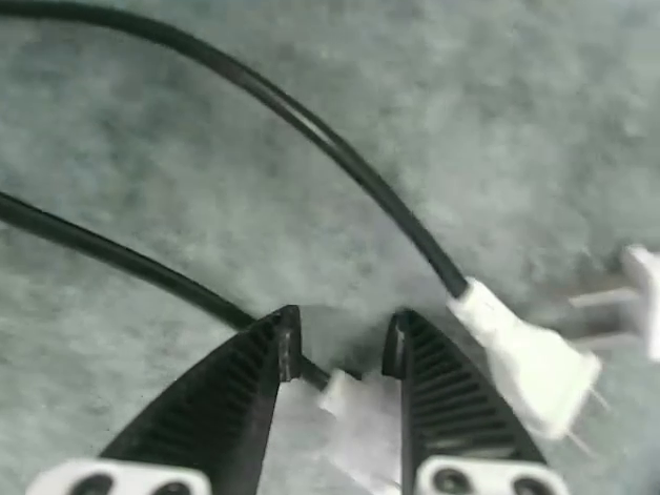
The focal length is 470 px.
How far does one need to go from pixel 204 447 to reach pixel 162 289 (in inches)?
1.93

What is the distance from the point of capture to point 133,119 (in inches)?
3.93

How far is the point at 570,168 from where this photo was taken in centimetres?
9.9

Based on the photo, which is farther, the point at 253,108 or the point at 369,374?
the point at 369,374

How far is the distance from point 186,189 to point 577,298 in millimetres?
96

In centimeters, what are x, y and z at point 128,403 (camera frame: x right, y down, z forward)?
(-5.9, 4.5, 14.0)

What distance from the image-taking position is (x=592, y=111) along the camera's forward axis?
3.69 inches

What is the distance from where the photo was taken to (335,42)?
0.091 m

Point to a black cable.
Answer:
(108,258)

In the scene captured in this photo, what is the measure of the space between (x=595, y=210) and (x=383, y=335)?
0.058 metres

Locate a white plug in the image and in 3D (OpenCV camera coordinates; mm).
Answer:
[354, 425], at (7, 50, 134)

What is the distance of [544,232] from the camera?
107 millimetres

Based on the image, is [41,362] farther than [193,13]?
Yes

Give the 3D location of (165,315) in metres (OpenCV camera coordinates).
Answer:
(-0.043, 0.018, 0.124)

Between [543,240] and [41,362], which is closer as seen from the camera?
[543,240]

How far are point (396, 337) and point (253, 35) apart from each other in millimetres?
72

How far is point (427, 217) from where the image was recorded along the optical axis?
0.107 m

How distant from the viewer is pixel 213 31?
91mm

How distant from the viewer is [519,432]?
0.084 m
